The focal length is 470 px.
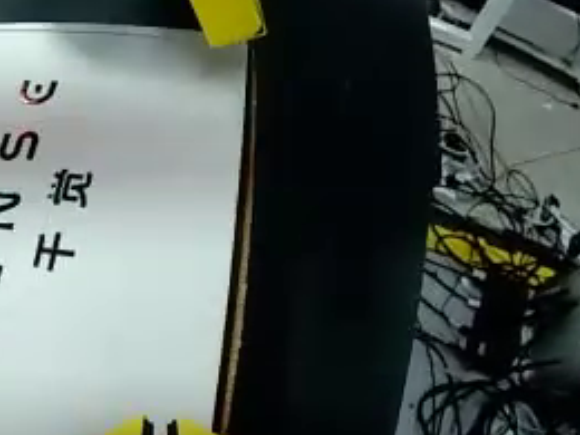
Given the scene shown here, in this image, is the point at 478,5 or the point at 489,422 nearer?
the point at 489,422

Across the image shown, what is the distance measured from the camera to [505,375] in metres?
0.913

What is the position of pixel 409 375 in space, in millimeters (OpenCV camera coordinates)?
(251, 305, 889)

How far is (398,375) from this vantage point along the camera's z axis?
193 millimetres

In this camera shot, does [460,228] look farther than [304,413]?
Yes

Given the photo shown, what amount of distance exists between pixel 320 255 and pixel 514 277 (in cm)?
99.7

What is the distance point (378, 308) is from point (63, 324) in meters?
0.130

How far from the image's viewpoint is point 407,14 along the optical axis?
29.5 centimetres

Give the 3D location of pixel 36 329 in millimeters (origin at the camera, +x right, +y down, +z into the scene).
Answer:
(-79, 36, 131)

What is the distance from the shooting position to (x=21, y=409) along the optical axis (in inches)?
4.76

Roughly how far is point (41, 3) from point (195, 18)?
0.094 meters

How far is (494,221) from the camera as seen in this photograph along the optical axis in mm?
1210

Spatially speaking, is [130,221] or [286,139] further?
[286,139]

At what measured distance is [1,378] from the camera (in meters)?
0.123

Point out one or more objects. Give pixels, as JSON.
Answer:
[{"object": "box", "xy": [50, 237]}]

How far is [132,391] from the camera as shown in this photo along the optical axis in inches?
5.04

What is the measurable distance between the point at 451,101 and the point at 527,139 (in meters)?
0.311

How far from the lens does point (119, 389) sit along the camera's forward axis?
0.420 feet
